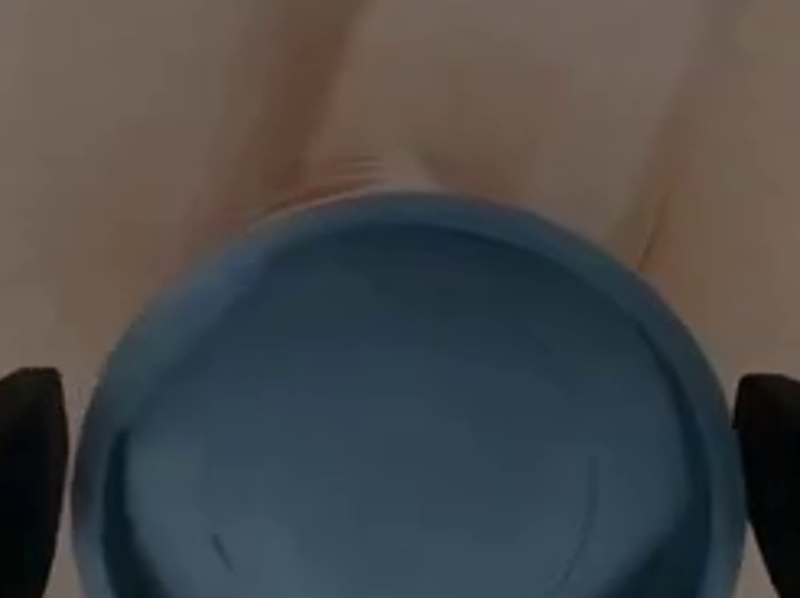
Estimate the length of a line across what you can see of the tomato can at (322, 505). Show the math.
Physical span ≈ 6.7 cm
Opposite edges: (73, 505), (743, 505)
Span in pixels = 743 - 73 = 670 px
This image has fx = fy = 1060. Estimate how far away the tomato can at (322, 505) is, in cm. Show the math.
Depth = focal length * physical span / span in pixels = 1060 * 6.7 / 670 = 10.6 cm
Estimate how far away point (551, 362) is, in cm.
10.5
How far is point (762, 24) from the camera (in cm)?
15.3
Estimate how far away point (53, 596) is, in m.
0.17
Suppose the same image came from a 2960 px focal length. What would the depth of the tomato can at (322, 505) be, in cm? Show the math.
Depth = focal length * physical span / span in pixels = 2960 * 6.7 / 670 = 29.6 cm
